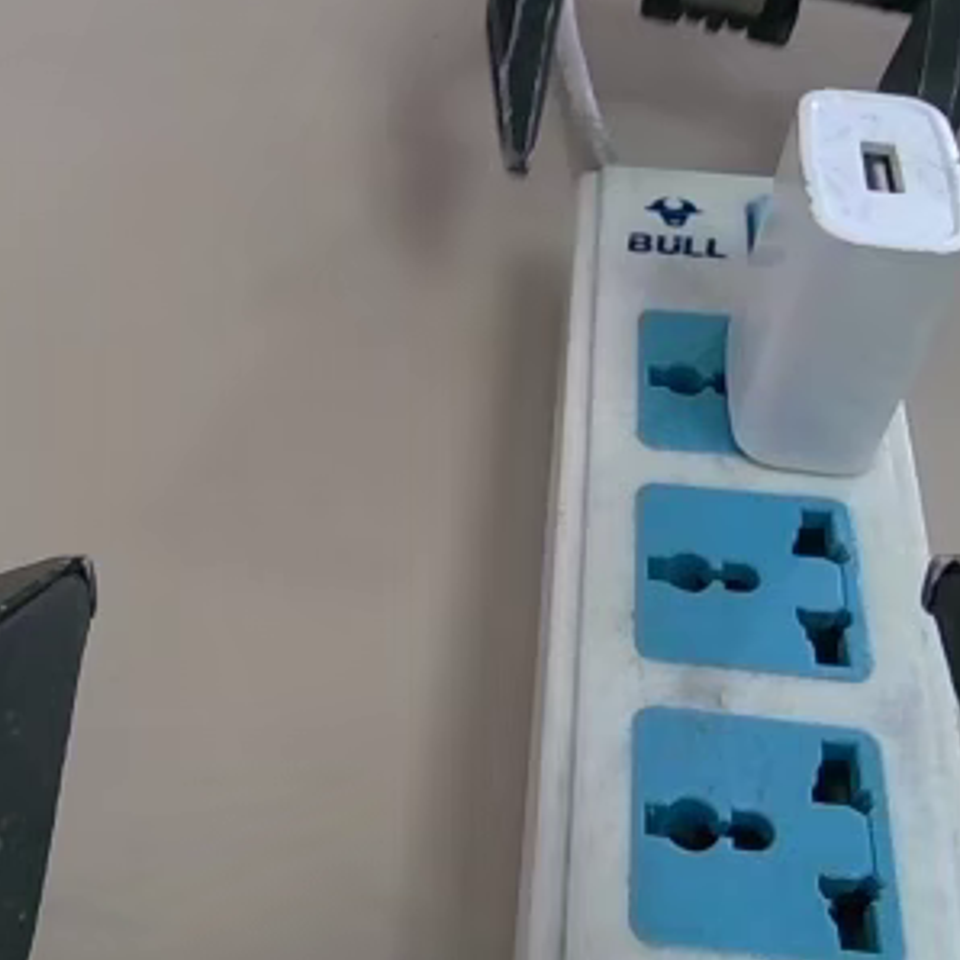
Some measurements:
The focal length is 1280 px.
The camera is separated from the white charger located at (861, 243) by 0.166 m.
Along its longest axis, the white charger located at (861, 243) measures 0.057 m.
